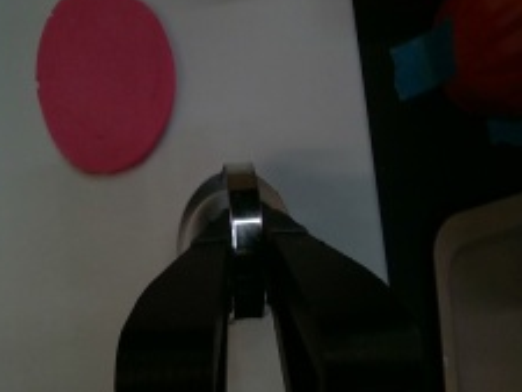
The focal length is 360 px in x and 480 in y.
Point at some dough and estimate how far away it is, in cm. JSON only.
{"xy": [110, 80], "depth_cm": 20.6}
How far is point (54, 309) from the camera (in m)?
0.211
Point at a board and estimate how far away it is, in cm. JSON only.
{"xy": [254, 52], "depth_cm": 21.3}
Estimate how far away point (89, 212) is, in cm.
21.1
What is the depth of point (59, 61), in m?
0.207
